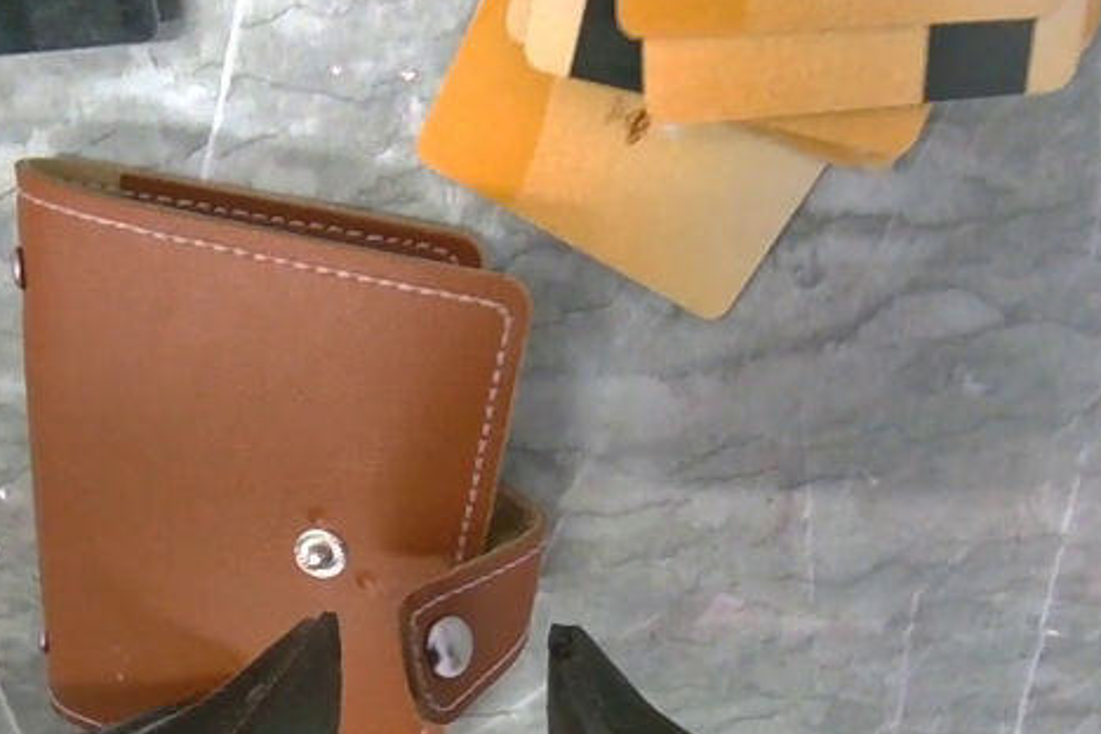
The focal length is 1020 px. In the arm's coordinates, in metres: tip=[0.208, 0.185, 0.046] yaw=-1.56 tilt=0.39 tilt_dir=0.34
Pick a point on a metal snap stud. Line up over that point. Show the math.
Metal snap stud: pixel (316, 551)
Spot straight below the gripper: (439, 635)
Error right in the picture ≈ -0.024 m
Error up in the picture ≈ 0.002 m
Picture right, in the arm's axes = (cos(yaw), sin(yaw)) = (cos(-1.56), sin(-1.56)) = (0.011, -1.000)
Picture up, in the arm's axes = (-sin(yaw), cos(yaw)) = (1.000, 0.011)
Move = error right × picture right + error up × picture up = -0.024 × (0.011, -1.000) + 0.002 × (1.000, 0.011) = (0.002, 0.024) m
New position = tip + move = (0.208, 0.185) + (0.002, 0.024) = (0.210, 0.209) m
Distance to move = √(0.002² + 0.024²) = 0.024 m
Lined up before the move (within 0.02 m)? 0.024 ≥ 0.02, so no
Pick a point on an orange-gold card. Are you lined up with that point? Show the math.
Orange-gold card: pixel (669, 198)
Spot straight below the gripper: (439, 635)
Error right in the picture ≈ 0.030 m
Error up in the picture ≈ 0.057 m
Picture right, in the arm's axes = (cos(yaw), sin(yaw)) = (cos(-1.56), sin(-1.56)) = (0.011, -1.000)
Picture up, in the arm's axes = (-sin(yaw), cos(yaw)) = (1.000, 0.011)
Move = error right × picture right + error up × picture up = 0.030 × (0.011, -1.000) + 0.057 × (1.000, 0.011) = (0.057, -0.029) m
New position = tip + move = (0.208, 0.185) + (0.057, -0.029) = (0.265, 0.156) m
Distance to move = √(0.057² + (-0.029)²) = 0.064 m
Lined up (within 0.02 m)? 0.064 ≥ 0.02, so no
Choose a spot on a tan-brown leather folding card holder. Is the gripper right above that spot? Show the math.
Tan-brown leather folding card holder: pixel (274, 339)
Spot straight below the gripper: (439, 635)
Error right in the picture ≈ -0.028 m
Error up in the picture ≈ 0.038 m
Picture right, in the arm's axes = (cos(yaw), sin(yaw)) = (cos(-1.56), sin(-1.56)) = (0.011, -1.000)
Picture up, in the arm's axes = (-sin(yaw), cos(yaw)) = (1.000, 0.011)
Move = error right × picture right + error up × picture up = -0.028 × (0.011, -1.000) + 0.038 × (1.000, 0.011) = (0.038, 0.028) m
New position = tip + move = (0.208, 0.185) + (0.038, 0.028) = (0.246, 0.213) m
Distance to move = √(0.038² + 0.028²) = 0.047 m
Lined up (within 0.02 m)? 0.047 ≥ 0.02, so no
